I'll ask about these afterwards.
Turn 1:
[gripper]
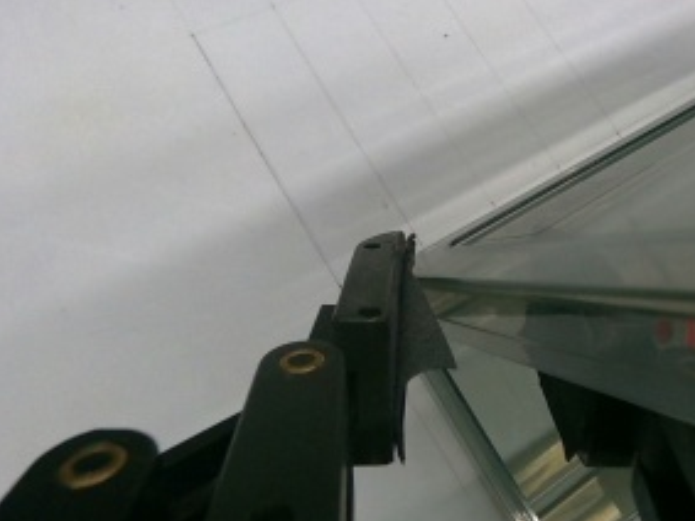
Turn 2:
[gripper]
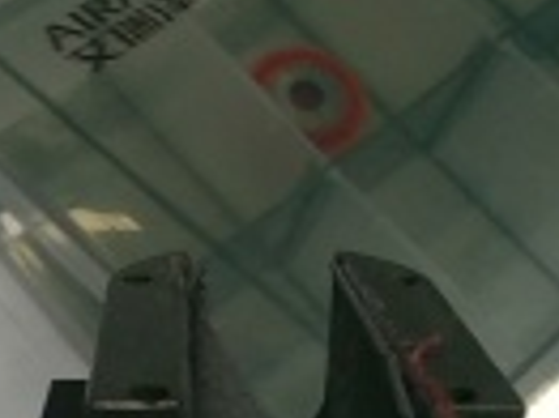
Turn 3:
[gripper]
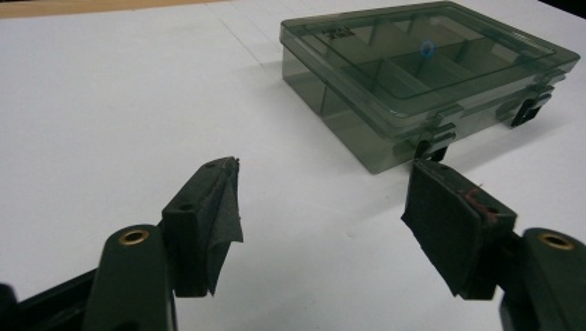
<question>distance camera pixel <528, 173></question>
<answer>35.4 cm</answer>
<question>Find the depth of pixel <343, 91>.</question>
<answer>30.2 cm</answer>
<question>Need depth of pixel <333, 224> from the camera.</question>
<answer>26.6 cm</answer>
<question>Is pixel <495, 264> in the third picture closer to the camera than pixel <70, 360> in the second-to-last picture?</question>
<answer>yes</answer>
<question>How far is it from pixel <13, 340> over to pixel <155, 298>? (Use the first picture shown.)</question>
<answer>3.7 cm</answer>
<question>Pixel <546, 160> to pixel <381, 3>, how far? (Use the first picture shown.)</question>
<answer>11.2 cm</answer>
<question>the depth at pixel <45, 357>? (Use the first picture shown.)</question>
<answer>15.7 cm</answer>
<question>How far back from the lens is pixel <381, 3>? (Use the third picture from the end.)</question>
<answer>26.0 cm</answer>
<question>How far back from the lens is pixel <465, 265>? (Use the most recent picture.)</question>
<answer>7.6 cm</answer>
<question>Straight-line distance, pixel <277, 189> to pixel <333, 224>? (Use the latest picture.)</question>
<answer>6.2 cm</answer>
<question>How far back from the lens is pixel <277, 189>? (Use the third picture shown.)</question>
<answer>28.6 cm</answer>
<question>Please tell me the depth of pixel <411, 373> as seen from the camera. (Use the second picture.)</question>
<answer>8.6 cm</answer>
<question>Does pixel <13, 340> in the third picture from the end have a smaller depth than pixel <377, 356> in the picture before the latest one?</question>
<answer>no</answer>
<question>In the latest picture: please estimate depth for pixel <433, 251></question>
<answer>9.0 cm</answer>
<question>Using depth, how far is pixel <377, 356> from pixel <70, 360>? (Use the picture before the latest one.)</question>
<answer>15.2 cm</answer>
